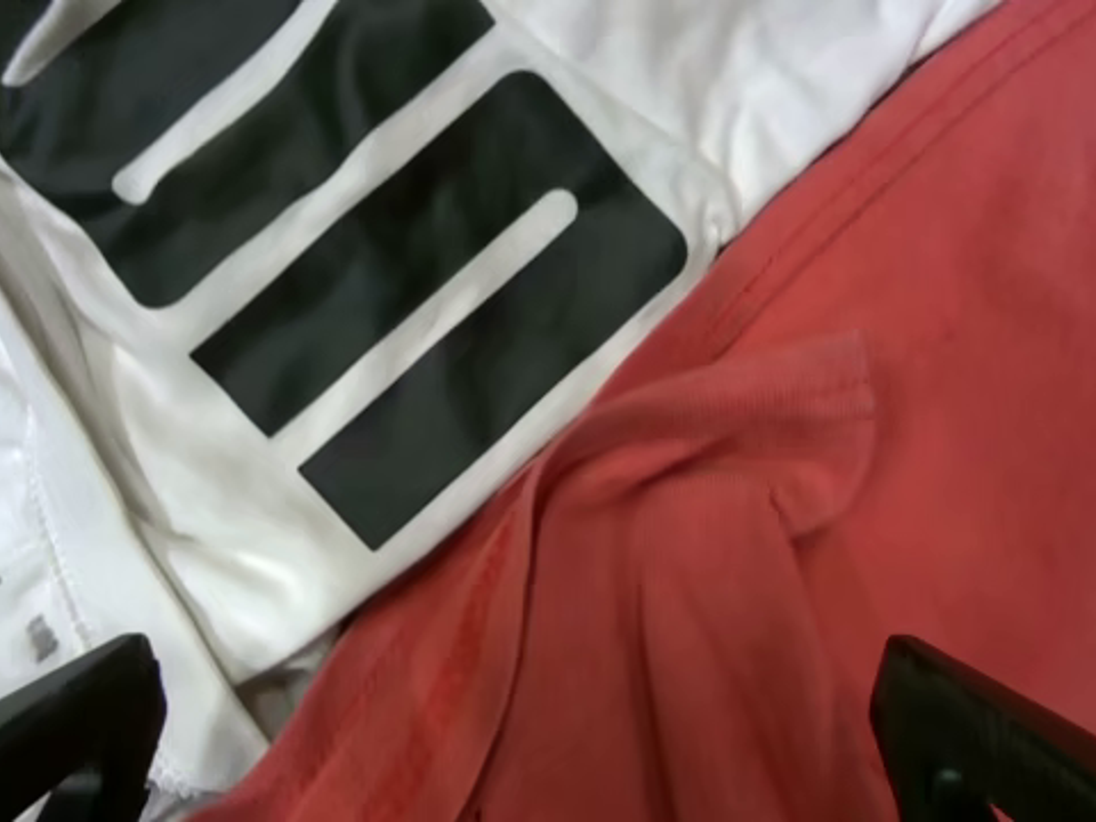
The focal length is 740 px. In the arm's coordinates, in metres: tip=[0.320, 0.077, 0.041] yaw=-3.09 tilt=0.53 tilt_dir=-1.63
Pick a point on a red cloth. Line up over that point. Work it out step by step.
Red cloth: pixel (610, 665)
Spot straight below the gripper: (504, 613)
Error right in the image ≈ 0.021 m
Error up in the image ≈ -0.010 m
Image right, in the arm's axes = (cos(yaw), sin(yaw)) = (cos(-3.09), sin(-3.09)) = (-0.999, -0.052)
Image up, in the arm's axes = (-sin(yaw), cos(yaw)) = (0.052, -0.999)
Move = error right * image right + error up * image up = 0.021 * (-0.999, -0.052) + (-0.010) * (0.052, -0.999) = (-0.021, 0.009) m
Goal = tip + move = (0.320, 0.077) + (-0.021, 0.009) = (0.299, 0.086) m
Distance to move = sqrt((-0.021)^2 + 0.009^2) = 0.023 m
Lined up to begin with (within 0.02 m)? 0.023 >= 0.02, so no
